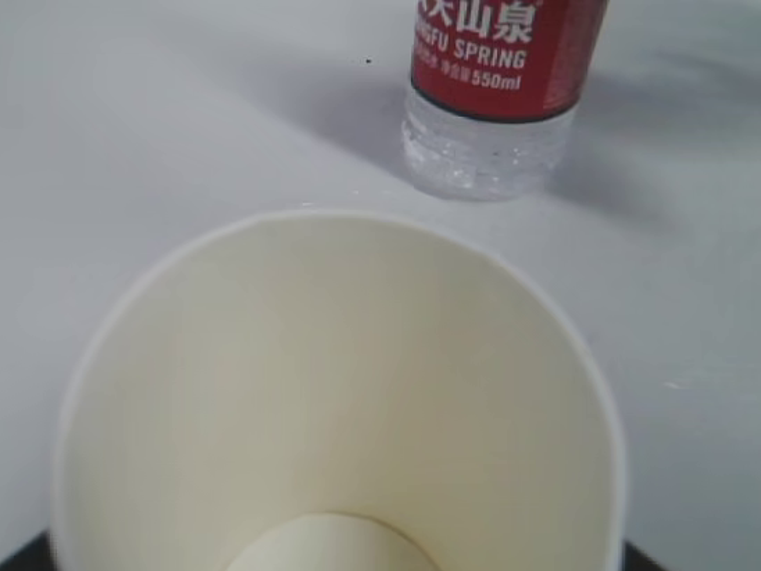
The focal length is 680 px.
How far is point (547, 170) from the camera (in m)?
0.238
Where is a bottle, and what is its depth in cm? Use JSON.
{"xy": [499, 65], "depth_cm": 20.1}
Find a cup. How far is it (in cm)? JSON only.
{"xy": [342, 441], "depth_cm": 13.6}
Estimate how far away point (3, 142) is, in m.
0.263
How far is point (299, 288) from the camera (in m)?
0.109
